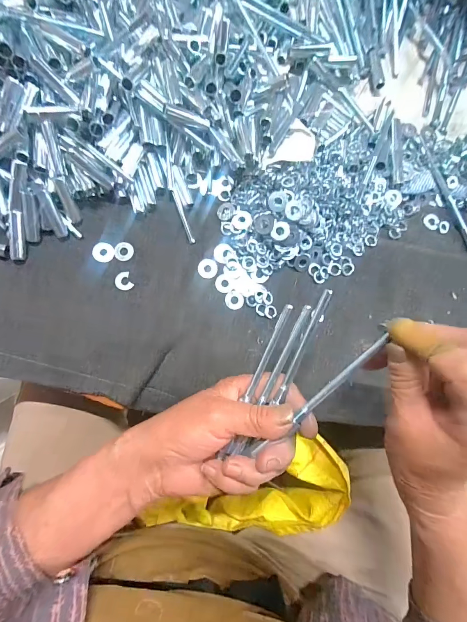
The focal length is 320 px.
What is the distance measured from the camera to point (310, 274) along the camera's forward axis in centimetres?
32.8

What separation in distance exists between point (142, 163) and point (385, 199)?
0.839ft

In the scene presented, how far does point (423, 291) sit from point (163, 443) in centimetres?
30.3

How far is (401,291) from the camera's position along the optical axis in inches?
13.37

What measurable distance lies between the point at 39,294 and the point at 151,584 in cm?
27.2

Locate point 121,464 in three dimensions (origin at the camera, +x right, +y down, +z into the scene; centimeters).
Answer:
(-8.0, 11.0, 22.7)

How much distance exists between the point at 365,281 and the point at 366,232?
0.053 meters

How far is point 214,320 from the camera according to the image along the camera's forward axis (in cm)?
30.5

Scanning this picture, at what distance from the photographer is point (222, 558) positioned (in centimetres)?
31.1

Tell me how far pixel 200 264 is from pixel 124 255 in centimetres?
7.4

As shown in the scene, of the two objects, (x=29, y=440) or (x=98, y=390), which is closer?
(x=98, y=390)

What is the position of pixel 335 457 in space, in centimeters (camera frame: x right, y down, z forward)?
(11.9, 17.2, 37.3)

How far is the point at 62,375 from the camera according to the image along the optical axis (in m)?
0.279

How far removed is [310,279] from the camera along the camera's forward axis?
328mm

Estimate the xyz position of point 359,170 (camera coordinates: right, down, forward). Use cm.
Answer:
(13.0, -14.5, 32.8)

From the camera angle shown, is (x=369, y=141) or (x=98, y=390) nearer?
(x=98, y=390)

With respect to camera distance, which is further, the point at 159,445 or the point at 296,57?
the point at 296,57

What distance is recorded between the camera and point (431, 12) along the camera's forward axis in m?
0.388

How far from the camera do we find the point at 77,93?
286 millimetres

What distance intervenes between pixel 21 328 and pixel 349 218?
0.330 meters

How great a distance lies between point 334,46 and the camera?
357 millimetres

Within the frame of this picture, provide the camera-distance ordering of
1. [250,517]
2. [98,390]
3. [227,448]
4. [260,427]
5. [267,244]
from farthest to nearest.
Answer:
[250,517] → [267,244] → [98,390] → [227,448] → [260,427]

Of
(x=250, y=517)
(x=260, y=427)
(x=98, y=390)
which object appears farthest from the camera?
(x=250, y=517)
